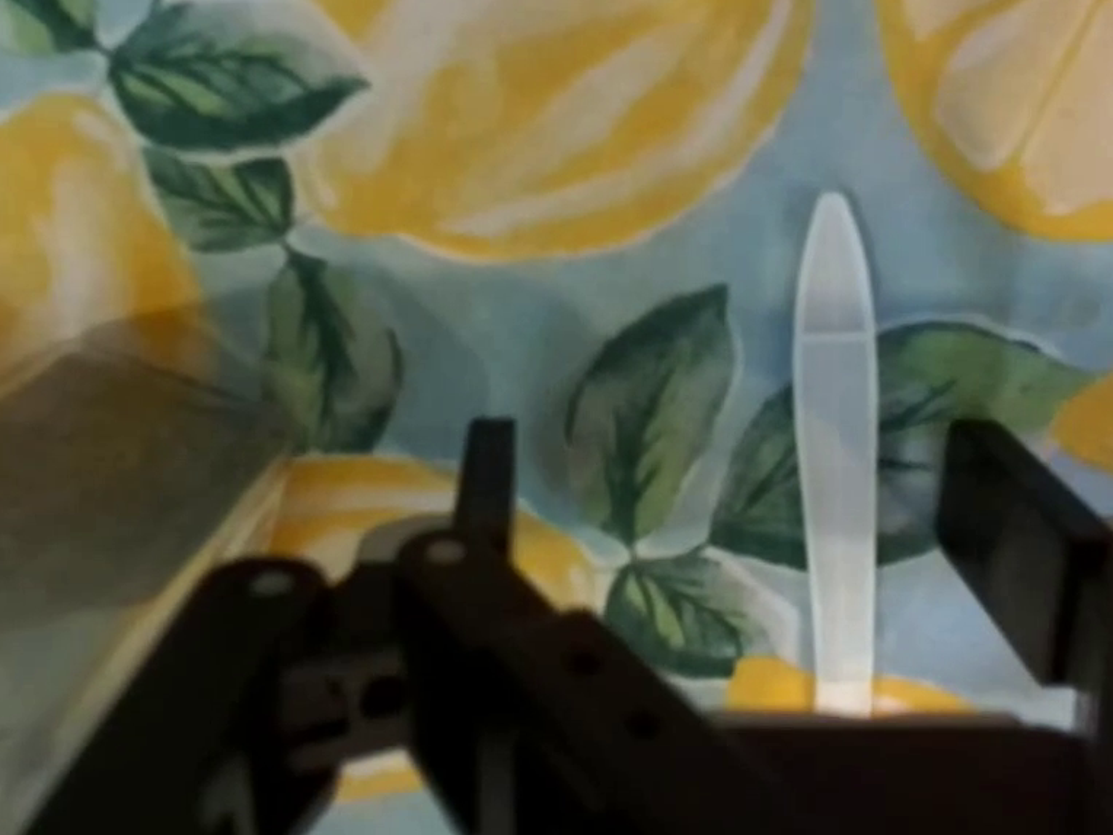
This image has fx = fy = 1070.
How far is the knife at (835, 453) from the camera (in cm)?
16.1
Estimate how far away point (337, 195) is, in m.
0.16
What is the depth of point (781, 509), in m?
0.17
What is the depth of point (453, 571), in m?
0.12
